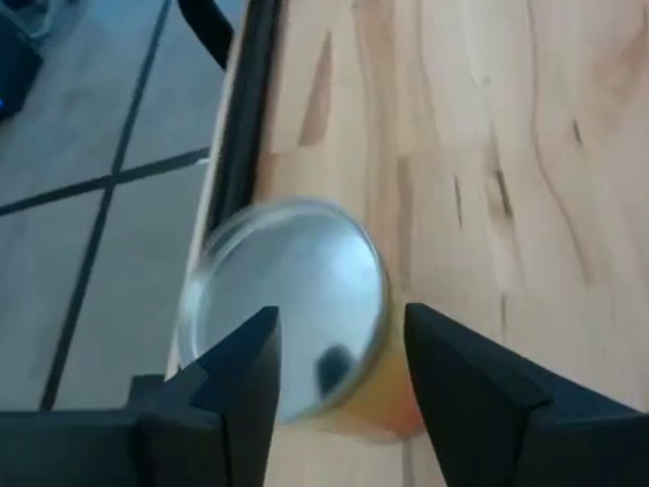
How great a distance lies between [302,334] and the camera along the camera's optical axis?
4.62 inches

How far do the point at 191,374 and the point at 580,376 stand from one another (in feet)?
0.52

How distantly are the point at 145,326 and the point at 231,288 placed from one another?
56.82 inches

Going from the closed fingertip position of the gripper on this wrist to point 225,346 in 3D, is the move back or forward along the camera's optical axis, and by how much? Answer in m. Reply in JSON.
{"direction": "back", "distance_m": 0.030}

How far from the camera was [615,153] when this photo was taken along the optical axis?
0.20 metres

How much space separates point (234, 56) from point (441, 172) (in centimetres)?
19.9

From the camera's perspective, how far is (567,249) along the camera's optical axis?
7.56 inches

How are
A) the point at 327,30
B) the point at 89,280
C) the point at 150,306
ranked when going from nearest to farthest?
the point at 327,30
the point at 150,306
the point at 89,280

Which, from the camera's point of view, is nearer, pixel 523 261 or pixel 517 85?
pixel 523 261

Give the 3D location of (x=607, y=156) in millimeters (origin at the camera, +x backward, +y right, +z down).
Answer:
(-202, 126, -39)

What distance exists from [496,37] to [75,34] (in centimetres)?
328.2

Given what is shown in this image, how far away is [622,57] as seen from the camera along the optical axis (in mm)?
219

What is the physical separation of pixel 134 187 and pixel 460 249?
5.919 ft

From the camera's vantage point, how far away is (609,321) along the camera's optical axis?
6.87 inches

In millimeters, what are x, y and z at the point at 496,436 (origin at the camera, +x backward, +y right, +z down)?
(-67, 26, 29)

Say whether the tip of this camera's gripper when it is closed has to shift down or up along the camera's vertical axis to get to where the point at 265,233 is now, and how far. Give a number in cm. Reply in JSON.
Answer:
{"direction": "up", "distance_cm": 2.3}

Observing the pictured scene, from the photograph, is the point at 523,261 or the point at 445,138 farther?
the point at 445,138

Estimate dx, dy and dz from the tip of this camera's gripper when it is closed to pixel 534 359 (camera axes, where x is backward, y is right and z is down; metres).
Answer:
(-0.069, 0.080, 0.026)

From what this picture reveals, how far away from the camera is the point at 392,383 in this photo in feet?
0.41

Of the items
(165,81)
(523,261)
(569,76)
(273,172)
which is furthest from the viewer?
(165,81)

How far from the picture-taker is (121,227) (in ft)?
5.60

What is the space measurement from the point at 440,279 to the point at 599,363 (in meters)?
0.07

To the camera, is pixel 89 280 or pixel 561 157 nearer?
pixel 561 157

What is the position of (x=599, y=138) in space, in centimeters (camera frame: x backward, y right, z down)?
(-20.6, 12.5, -4.8)

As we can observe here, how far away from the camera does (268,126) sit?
30.7cm

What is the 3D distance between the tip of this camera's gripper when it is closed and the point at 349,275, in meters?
0.01

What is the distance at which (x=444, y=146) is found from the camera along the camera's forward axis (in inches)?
9.43
